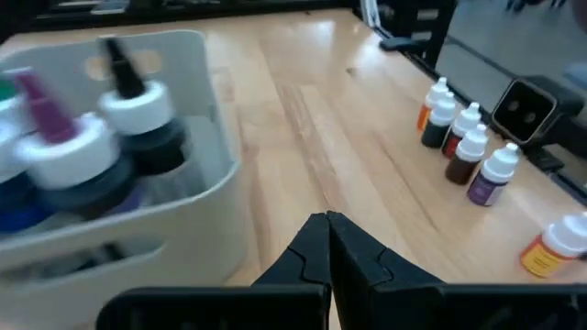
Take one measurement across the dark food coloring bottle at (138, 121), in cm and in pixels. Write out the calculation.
Actual span ≈ 2.8 cm
Endpoints: (119, 132), (171, 105)
Span in pixels = √((171 − 119)² + (132 − 105)²) = 59 px
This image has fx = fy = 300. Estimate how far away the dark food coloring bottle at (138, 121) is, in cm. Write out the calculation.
Depth = focal length × actual span / span in pixels = 300 × 2.8 / 59 = 14.2 cm
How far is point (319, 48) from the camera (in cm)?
42.7
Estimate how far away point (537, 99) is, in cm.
23.4
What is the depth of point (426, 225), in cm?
20.4
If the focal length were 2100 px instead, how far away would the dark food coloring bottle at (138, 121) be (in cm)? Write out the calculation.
Depth = focal length × actual span / span in pixels = 2100 × 2.8 / 59 = 99.7 cm
